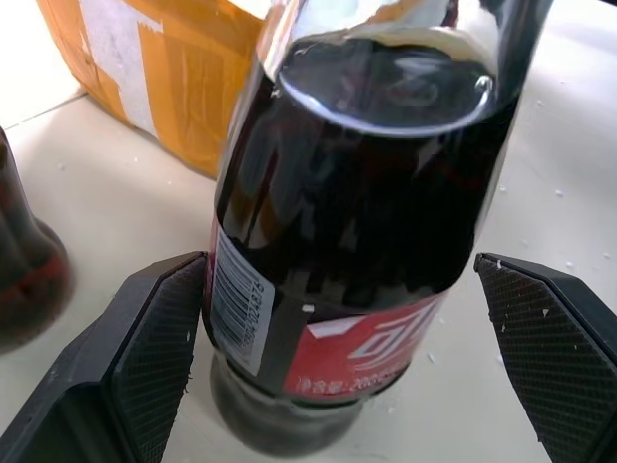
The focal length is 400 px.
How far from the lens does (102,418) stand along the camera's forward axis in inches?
2.27

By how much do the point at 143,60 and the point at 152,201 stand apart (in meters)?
0.065

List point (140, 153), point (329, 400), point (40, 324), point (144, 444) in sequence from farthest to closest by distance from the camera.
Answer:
point (140, 153)
point (40, 324)
point (329, 400)
point (144, 444)

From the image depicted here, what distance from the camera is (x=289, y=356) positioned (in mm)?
81

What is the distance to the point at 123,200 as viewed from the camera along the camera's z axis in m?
0.191

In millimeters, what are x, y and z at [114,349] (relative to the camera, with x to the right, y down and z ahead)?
(-30, 18, 60)

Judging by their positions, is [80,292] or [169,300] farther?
[80,292]

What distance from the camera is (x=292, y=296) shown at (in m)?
0.072

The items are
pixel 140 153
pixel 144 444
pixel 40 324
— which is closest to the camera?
pixel 144 444

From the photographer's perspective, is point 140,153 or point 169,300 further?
point 140,153

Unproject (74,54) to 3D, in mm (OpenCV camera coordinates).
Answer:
(-122, -93, 204)

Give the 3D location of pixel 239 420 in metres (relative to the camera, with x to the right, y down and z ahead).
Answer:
(-0.024, 0.066, 0.136)

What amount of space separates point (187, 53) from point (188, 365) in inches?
4.98

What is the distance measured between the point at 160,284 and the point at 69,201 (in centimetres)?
14.0

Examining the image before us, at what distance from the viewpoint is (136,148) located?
8.48 inches

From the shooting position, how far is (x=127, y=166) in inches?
8.11

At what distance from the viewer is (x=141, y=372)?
64 mm

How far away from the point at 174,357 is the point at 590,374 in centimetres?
7.3

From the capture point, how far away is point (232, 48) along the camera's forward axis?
0.145 metres

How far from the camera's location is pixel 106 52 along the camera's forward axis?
7.34 inches

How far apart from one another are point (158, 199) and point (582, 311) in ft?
0.588

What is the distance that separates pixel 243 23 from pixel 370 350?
0.117 meters
